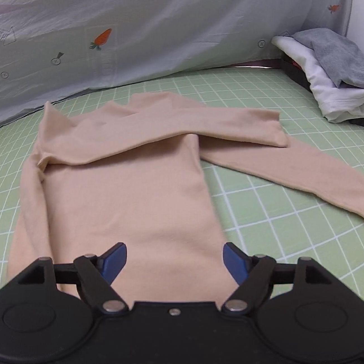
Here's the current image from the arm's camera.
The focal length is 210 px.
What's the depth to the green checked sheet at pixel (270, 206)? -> 22.4 centimetres
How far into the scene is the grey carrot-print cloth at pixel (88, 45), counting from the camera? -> 40.2 centimetres
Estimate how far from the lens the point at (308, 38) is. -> 36.9 centimetres
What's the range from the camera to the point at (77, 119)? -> 38.8 centimetres
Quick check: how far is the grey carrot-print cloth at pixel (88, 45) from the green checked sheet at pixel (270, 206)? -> 53.5 centimetres
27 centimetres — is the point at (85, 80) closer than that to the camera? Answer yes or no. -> No
